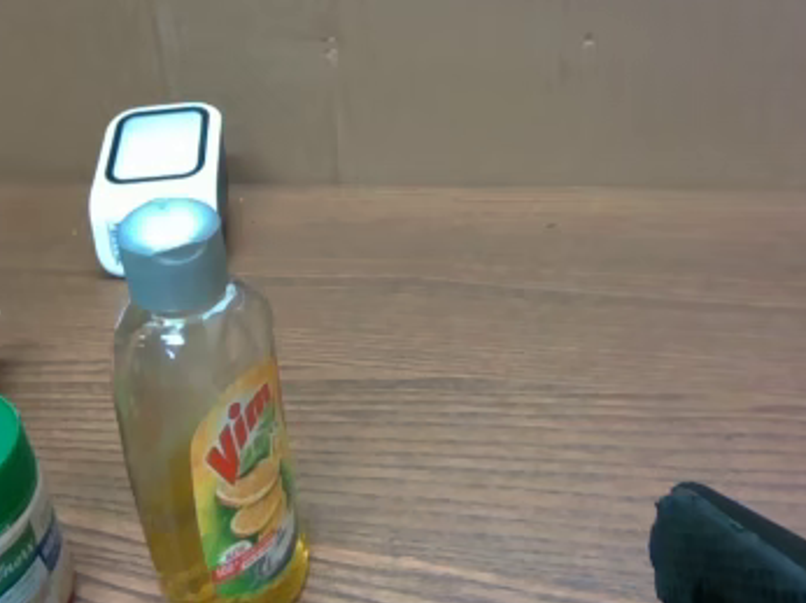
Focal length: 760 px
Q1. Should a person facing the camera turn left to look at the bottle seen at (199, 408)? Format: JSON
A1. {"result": "no"}

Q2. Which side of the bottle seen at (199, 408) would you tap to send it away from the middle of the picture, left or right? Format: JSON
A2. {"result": "right"}

